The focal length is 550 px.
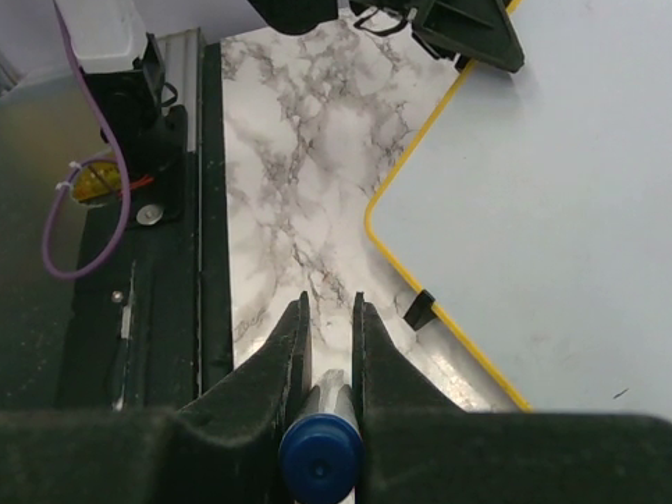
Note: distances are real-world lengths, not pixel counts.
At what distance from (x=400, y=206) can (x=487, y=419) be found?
1.401ft

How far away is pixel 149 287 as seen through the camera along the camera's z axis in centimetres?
54.1

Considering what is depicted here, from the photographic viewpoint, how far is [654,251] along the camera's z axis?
0.331 meters

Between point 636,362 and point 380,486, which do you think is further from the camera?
point 636,362

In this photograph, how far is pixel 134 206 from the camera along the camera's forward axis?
60.6cm

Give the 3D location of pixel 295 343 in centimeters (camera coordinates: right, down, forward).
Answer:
(-0.8, 1.9, 11.5)

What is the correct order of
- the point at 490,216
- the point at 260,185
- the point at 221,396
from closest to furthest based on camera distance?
the point at 221,396 → the point at 490,216 → the point at 260,185

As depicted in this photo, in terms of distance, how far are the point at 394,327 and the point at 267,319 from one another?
114mm

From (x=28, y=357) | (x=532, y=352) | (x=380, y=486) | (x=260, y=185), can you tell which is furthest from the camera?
(x=260, y=185)

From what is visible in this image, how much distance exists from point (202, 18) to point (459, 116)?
547 mm

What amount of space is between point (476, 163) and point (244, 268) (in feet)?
0.803

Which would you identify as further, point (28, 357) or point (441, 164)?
point (28, 357)

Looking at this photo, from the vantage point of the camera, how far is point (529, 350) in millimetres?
376

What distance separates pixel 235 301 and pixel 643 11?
0.396 metres

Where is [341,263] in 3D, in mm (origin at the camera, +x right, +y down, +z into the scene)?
(5, 11, 515)

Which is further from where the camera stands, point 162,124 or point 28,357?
point 162,124

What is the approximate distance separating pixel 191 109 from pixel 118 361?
35.5 cm

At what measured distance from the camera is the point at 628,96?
349 millimetres

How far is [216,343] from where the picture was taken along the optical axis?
491mm

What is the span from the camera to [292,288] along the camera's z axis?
0.509 m

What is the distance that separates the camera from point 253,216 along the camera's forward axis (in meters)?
0.574

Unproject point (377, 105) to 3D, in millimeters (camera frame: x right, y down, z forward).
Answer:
(50, -175, 647)

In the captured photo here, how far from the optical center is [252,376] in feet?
0.312
